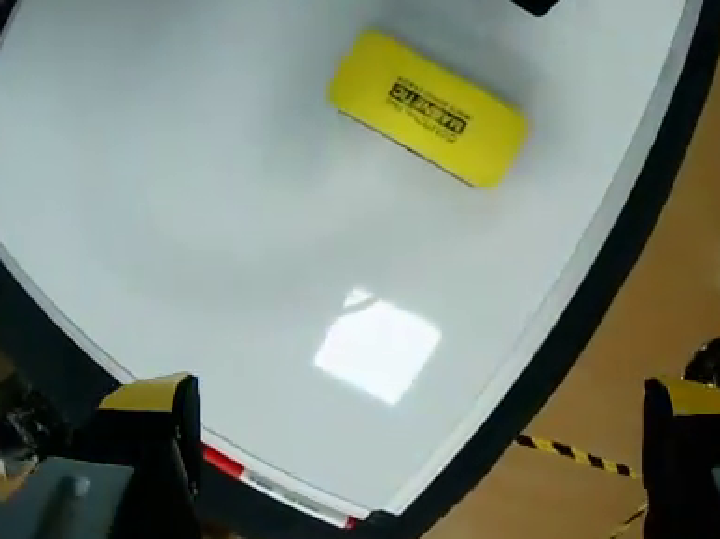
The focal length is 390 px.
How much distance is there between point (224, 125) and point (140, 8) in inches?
5.18

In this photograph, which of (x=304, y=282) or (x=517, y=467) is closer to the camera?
(x=304, y=282)

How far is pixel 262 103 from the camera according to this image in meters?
0.228

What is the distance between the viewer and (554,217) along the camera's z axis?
23.0 centimetres

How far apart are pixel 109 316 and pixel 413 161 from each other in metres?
0.267

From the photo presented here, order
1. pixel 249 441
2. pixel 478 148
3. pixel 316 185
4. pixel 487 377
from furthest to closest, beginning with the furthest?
pixel 249 441 > pixel 487 377 > pixel 316 185 > pixel 478 148

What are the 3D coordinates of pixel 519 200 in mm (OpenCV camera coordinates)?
(99, -42, 229)

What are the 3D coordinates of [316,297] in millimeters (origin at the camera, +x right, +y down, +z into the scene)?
(-29, 18, 254)

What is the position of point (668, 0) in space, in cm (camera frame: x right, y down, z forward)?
(23.6, -20.4, 18.0)

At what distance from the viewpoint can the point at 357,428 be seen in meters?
0.276

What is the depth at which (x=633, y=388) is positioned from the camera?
3.616 feet

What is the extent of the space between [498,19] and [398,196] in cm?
13.5

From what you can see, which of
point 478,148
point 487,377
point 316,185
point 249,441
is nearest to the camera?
point 478,148

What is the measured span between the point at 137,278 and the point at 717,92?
1628 mm

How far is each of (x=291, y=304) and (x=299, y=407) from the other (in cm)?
8.0

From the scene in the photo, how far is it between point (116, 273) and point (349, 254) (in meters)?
0.186

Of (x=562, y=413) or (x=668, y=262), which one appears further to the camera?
(x=562, y=413)

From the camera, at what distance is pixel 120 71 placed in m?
0.230

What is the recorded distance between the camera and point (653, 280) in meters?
1.011

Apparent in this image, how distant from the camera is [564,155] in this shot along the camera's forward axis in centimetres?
22.0

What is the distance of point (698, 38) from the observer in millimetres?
184

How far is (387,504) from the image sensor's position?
0.295 metres

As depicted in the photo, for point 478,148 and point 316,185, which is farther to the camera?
point 316,185
